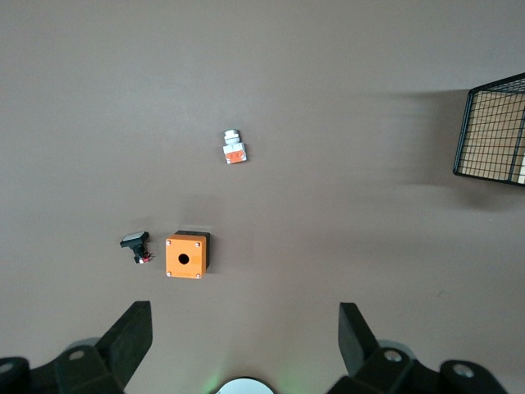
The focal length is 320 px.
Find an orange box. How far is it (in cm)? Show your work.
Position in the image: (186, 246)
Edges: (166, 253), (208, 255)
Size in pixels = sqrt((208 - 166)^2 + (255 - 253)^2) = 42 px
Physical size ≈ 8.2 cm
Distance = focal length * physical size / size in pixels = 320 * 8.2 / 42 = 62.5 cm
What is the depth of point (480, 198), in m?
0.610
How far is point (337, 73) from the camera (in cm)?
59.1
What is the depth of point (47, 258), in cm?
70.6
